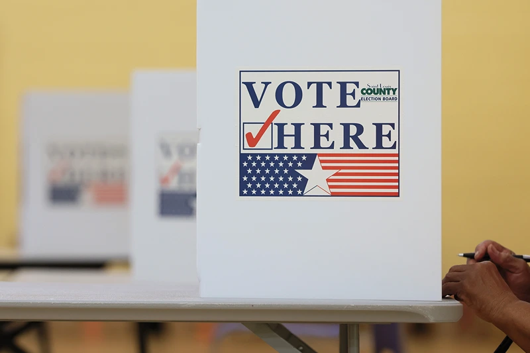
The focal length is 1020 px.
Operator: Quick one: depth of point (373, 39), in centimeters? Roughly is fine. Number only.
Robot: 142
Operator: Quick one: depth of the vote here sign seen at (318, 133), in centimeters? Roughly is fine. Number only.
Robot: 142
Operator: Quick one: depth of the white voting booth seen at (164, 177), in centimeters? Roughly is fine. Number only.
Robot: 280
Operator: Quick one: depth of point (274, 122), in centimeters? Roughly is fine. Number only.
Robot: 142
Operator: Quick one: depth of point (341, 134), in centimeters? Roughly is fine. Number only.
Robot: 142
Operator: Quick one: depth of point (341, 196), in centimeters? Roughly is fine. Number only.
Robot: 141
